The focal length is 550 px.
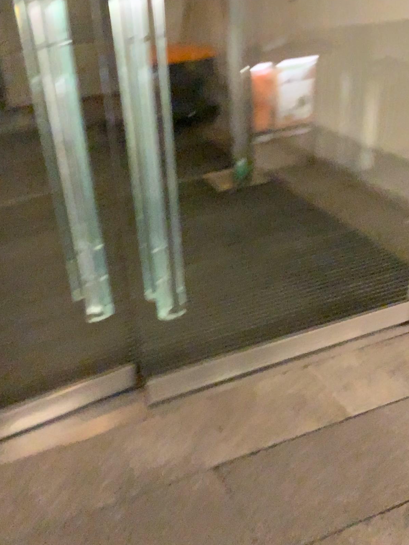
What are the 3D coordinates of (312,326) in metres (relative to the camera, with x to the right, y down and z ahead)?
(0.50, 0.25, 2.56)

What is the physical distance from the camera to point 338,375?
224 centimetres

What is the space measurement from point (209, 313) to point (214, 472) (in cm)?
96

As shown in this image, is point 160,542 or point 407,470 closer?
point 160,542

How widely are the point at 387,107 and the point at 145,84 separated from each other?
228 centimetres

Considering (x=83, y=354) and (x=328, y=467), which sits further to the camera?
(x=83, y=354)

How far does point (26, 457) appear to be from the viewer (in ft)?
6.36

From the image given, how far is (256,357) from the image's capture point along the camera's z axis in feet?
7.41

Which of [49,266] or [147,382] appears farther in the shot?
[49,266]

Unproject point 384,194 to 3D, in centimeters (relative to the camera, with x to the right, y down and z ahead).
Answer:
(118, -51, 364)

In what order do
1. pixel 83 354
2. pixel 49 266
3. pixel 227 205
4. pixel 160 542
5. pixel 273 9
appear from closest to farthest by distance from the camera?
pixel 160 542 < pixel 83 354 < pixel 49 266 < pixel 227 205 < pixel 273 9

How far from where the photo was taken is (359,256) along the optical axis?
3.09 metres

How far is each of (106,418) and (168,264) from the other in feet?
2.09

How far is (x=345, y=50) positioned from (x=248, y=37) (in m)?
1.30

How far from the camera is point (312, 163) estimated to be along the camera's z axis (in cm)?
442

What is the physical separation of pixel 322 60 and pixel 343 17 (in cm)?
37

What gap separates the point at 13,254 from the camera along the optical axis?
3360mm

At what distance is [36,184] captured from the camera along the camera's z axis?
4.45 metres

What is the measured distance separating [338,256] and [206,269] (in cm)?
74

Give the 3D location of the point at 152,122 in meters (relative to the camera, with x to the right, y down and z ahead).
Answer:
(-0.15, -0.44, 1.62)

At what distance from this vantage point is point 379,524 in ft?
5.43

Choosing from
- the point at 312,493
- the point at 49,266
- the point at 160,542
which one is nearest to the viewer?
the point at 160,542

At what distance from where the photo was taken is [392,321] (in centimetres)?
249
